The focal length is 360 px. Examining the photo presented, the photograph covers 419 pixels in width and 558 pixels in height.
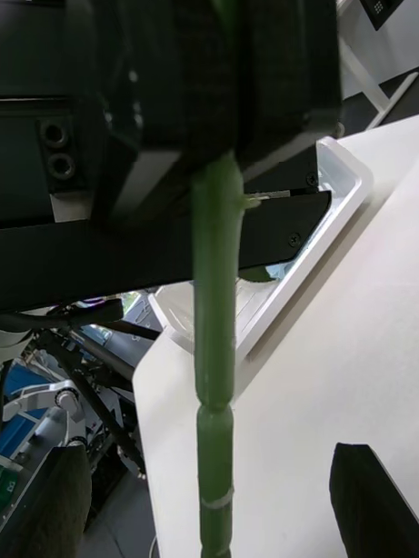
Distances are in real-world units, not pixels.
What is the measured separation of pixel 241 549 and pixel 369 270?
33.9 centimetres

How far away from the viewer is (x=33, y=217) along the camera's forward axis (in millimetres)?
84

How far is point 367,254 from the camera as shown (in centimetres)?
47.1

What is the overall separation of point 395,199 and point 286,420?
33.2cm

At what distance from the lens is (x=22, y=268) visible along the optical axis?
82mm

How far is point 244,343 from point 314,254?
163 mm

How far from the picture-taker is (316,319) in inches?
18.50

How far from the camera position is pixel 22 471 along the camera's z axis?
3893mm

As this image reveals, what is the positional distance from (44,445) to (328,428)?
167.66 inches

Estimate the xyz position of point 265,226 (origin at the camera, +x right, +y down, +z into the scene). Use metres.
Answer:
(0.016, -0.015, 0.102)

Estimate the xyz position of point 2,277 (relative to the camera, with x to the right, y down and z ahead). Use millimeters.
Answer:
(-48, 0, 80)

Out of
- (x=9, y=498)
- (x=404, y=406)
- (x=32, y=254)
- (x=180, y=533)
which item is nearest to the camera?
(x=32, y=254)

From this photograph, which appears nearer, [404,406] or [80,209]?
[80,209]

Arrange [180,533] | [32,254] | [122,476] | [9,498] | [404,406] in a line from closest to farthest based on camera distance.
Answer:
[32,254], [404,406], [180,533], [122,476], [9,498]

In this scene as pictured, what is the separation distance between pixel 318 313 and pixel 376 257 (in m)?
0.10

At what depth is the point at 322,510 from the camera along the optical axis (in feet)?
1.01

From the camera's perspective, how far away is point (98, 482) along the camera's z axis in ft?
6.99

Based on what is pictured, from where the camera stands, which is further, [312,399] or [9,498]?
[9,498]

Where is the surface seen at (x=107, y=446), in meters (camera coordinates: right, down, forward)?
(-0.639, 1.053, 2.214)

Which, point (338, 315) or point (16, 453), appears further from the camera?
point (16, 453)

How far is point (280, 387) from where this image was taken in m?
0.45

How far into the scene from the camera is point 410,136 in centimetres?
56.4

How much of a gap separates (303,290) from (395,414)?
249 millimetres
